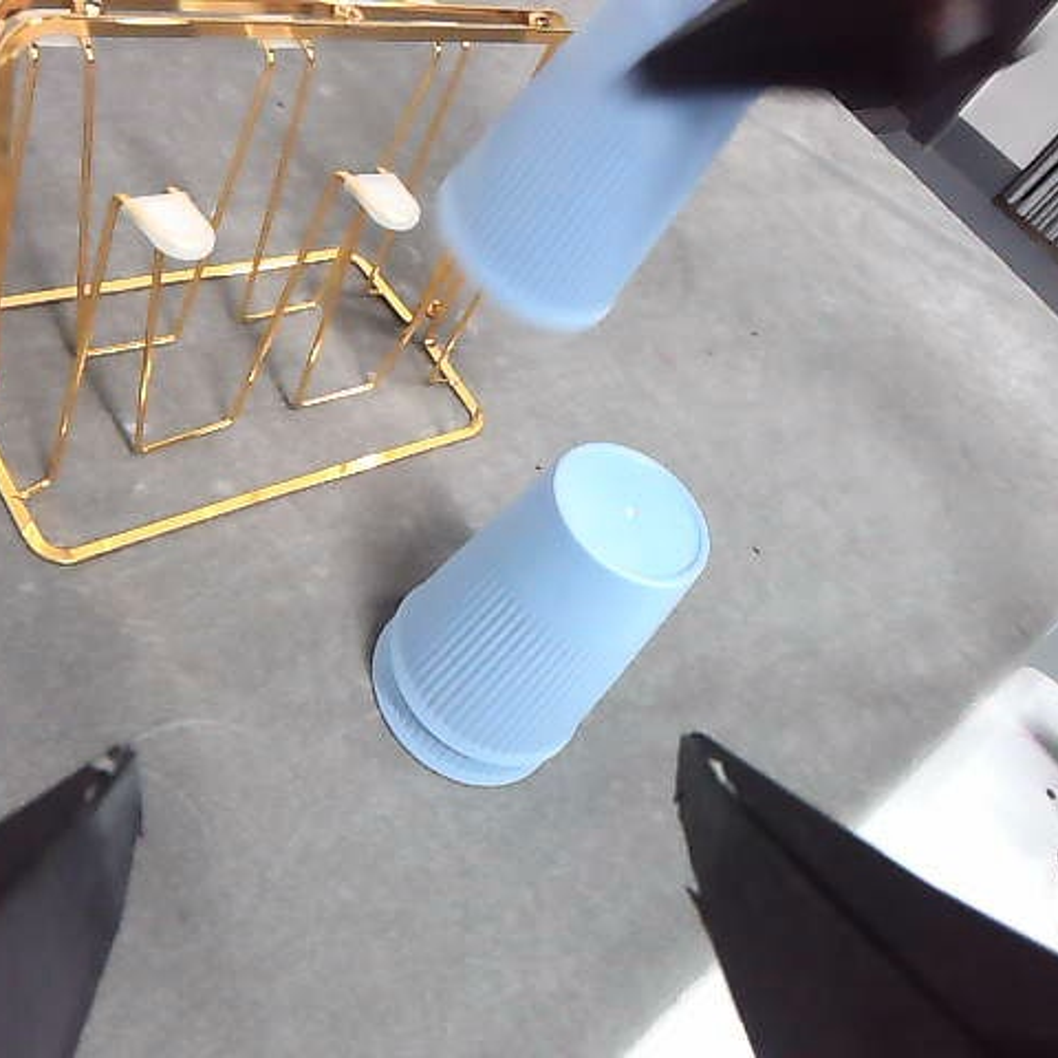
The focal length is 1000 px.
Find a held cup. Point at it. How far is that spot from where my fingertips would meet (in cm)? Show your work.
Where the fingertips would meet: at (418, 770), depth ≈ 12.3 cm
Held cup: at (580, 188), depth ≈ 28.3 cm
Ahead = object depth - fingertip depth = 28.3 - 12.3 = 16.0 cm
Right of the fingertips ≈ 4.7 cm
Down from the fingertips ≈ -12.6 cm
Distance = √(ahead² + right² + down²) = √(16.0² + 4.7² + (-12.6)²) = 20.9 cm
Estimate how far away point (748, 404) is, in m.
0.604
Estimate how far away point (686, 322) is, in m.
0.629
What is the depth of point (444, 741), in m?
0.367
